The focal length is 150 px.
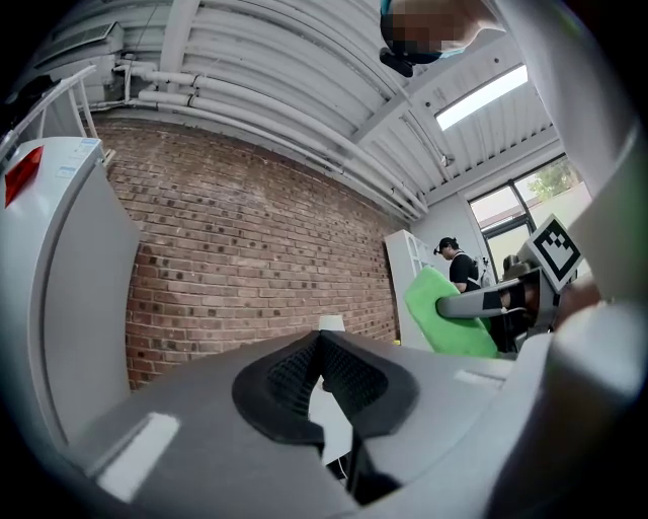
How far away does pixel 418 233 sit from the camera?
2671 mm

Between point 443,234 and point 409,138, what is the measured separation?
173.8cm

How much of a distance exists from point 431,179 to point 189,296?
3513 millimetres

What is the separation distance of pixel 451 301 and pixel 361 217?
175.8cm

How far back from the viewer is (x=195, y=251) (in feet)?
2.292

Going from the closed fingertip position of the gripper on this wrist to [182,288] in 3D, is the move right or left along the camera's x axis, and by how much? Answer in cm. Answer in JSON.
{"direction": "left", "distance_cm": 71.0}

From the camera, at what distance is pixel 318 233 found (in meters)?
1.272

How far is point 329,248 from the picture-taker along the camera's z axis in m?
1.300

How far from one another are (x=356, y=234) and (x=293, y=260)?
0.843 metres

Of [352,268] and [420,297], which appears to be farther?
[352,268]

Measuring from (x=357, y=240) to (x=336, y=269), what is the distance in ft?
1.609

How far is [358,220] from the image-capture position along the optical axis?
1724mm

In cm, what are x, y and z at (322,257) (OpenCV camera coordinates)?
(1.2, 0.5, 122.0)

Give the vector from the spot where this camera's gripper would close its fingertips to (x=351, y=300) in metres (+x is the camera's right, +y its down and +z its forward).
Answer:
(0.258, 0.320, 1.164)

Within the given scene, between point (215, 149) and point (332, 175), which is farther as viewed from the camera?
point (332, 175)

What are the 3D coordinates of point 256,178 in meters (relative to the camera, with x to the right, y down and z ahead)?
(-0.504, -0.616, 1.070)

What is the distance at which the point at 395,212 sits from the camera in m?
2.543

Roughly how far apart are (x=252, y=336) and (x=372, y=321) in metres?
1.062

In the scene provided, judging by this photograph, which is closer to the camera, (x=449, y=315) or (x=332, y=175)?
(x=449, y=315)

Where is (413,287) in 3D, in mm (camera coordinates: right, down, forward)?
(132, 43, 197)

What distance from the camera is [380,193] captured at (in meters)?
2.032

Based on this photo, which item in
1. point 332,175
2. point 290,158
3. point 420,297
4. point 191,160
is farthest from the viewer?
point 332,175

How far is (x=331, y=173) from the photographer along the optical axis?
1688 mm

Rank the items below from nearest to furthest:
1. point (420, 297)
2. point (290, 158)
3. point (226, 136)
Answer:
1. point (420, 297)
2. point (226, 136)
3. point (290, 158)

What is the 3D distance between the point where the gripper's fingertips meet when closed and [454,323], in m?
0.159

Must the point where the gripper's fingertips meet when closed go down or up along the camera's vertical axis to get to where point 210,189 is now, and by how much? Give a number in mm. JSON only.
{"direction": "up", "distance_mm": 504}

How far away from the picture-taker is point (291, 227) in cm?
112.5
